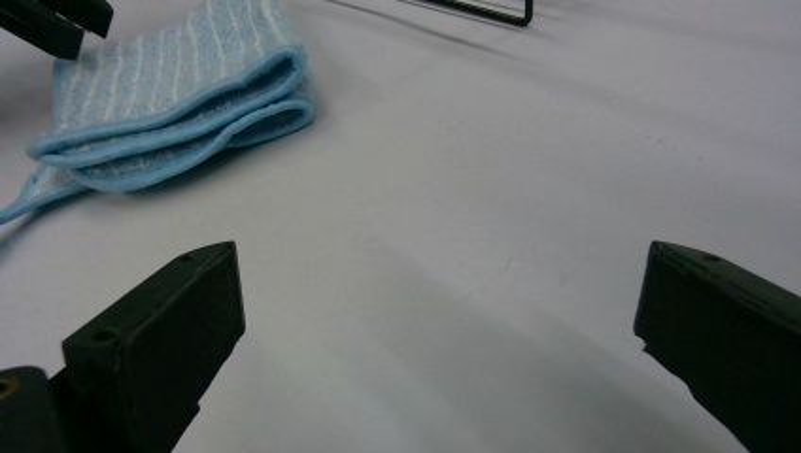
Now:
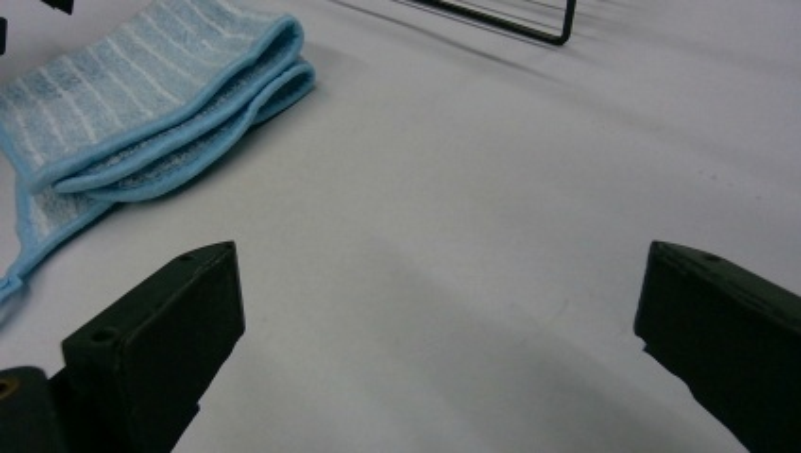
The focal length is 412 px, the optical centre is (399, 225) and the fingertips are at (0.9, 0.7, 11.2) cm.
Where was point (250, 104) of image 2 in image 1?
[223, 129]
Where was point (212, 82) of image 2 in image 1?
[194, 96]
